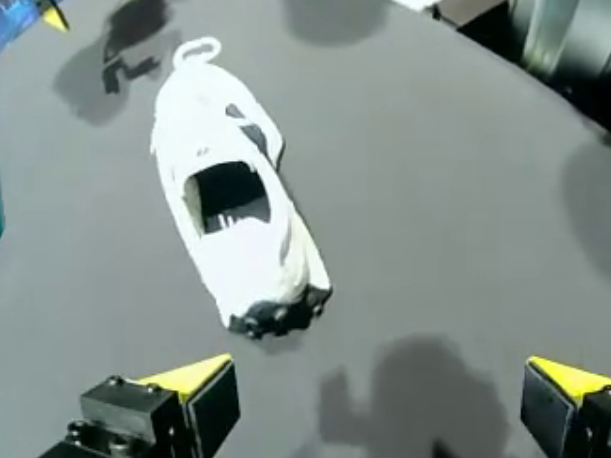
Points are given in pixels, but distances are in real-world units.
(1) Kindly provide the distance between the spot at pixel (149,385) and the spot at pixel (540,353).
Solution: ~28.2 cm.
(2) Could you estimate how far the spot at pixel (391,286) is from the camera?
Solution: ~30.8 cm.
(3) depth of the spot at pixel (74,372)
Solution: ~32.4 cm.
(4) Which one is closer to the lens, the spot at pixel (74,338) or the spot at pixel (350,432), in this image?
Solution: The spot at pixel (350,432).
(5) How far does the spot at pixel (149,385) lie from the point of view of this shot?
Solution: ~8.9 cm.
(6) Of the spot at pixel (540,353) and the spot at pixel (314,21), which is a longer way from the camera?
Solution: The spot at pixel (314,21).
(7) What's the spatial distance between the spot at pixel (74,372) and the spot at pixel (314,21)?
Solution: ~49.5 cm.
